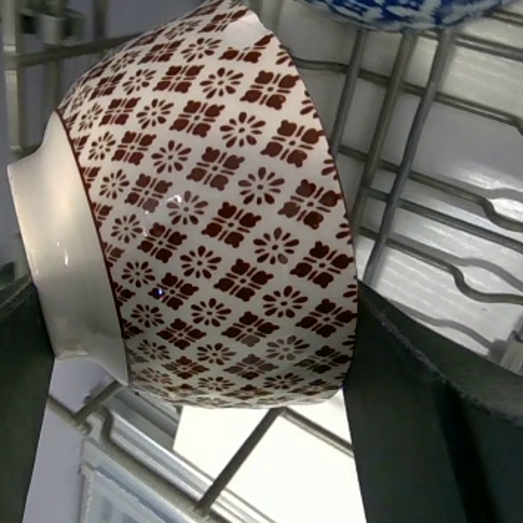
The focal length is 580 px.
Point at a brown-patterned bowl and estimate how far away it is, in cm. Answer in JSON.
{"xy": [179, 206], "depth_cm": 10.9}
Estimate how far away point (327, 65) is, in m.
0.202
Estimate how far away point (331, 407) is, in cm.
26.2
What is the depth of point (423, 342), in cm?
9.8
